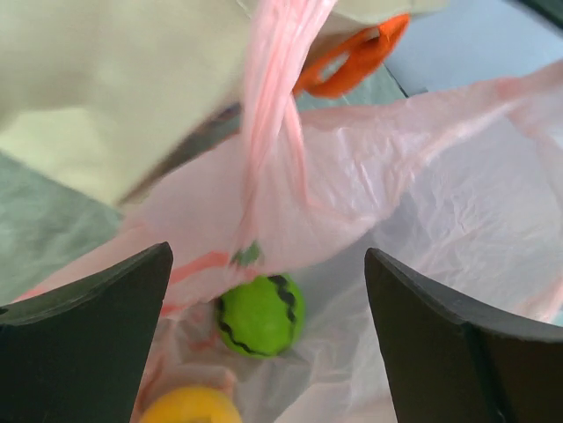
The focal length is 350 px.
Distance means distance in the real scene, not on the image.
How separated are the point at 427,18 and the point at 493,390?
59.8 centimetres

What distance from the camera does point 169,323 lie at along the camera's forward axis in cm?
30.9

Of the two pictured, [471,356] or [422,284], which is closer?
[471,356]

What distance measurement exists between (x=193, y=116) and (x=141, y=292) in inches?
4.05

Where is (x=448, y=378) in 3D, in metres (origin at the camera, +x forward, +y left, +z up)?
(0.075, -0.037, -0.036)

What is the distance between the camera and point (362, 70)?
18.7 centimetres

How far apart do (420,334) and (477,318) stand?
0.061 feet

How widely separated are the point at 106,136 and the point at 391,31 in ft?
0.698

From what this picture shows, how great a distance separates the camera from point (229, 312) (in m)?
0.314

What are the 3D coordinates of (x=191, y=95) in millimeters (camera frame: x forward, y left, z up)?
(177, 46, 61)

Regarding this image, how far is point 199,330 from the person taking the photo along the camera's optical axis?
0.323 metres

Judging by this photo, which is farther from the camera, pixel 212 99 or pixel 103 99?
pixel 103 99

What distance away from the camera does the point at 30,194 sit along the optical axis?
27.4 centimetres

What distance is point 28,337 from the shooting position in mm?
67

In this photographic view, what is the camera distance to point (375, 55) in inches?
6.79

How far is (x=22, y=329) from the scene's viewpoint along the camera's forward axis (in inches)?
2.57

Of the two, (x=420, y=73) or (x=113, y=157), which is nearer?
(x=113, y=157)

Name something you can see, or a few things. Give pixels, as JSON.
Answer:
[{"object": "yellow fruit", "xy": [189, 408]}, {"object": "green ball-like fruit", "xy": [261, 314]}]
